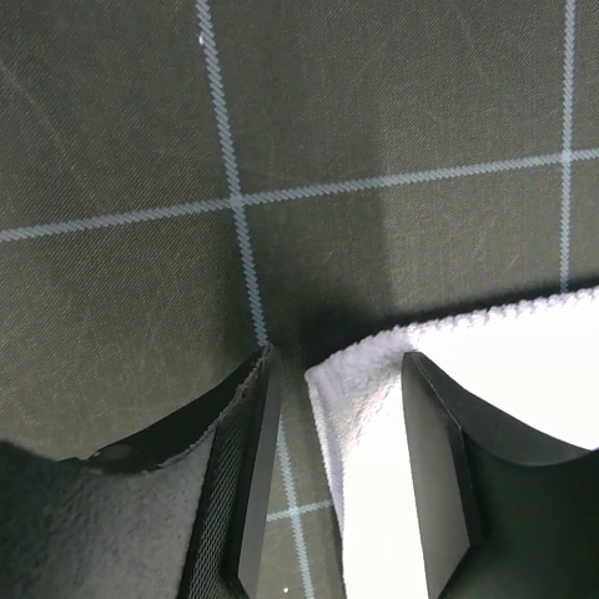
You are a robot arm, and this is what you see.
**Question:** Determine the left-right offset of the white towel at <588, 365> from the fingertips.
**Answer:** Right 8.7 centimeters.

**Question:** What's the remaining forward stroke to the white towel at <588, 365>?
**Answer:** 1.1 centimeters.

